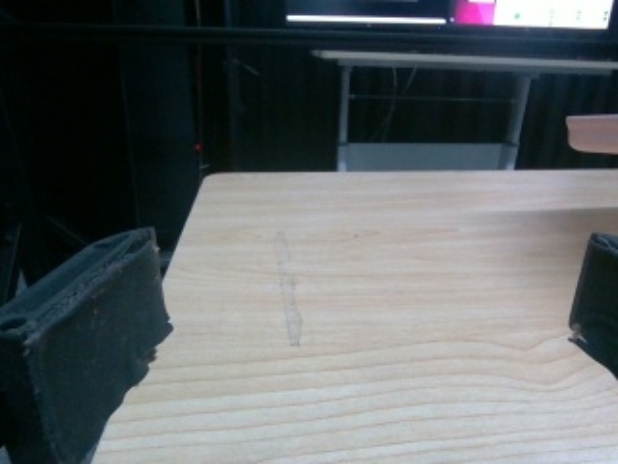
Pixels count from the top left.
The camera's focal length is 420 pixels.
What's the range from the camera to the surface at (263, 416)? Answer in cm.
17.7 cm or so.
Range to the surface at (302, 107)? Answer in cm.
117.4 cm or so.
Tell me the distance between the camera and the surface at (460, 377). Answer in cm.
Close to 19.6 cm.
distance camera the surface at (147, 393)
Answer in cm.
Estimated at 18.8 cm.
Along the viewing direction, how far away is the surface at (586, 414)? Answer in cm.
Its depth is about 17.5 cm.
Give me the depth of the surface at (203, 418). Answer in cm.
About 17.6 cm from the camera.
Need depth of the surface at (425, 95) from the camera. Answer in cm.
The camera is 118.7 cm from the surface at (425, 95).
